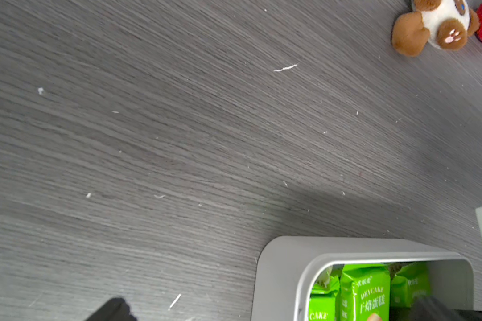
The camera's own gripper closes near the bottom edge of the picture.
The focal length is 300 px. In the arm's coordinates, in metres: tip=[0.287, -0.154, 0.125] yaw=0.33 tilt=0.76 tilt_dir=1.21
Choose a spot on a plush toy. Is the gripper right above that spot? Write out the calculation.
Plush toy: at (435, 12)
Going straight down, the gripper lands at: (172, 248)
Offset right in the image: about 0.245 m
Offset up in the image: about 0.195 m
Image right, in the arm's axes = (cos(yaw), sin(yaw)) = (cos(0.33), sin(0.33)) = (0.946, 0.324)
Image up, in the arm's axes = (-sin(yaw), cos(yaw)) = (-0.324, 0.946)
Move = offset right * image right + offset up * image up = 0.245 * (0.946, 0.324) + 0.195 * (-0.324, 0.946) = (0.169, 0.264) m
Target = tip + move = (0.287, -0.154) + (0.169, 0.264) = (0.456, 0.110) m
Distance to move = sqrt(0.169^2 + 0.264^2) = 0.313 m
Lined up (within 0.02 m)? 0.313 >= 0.02, so no
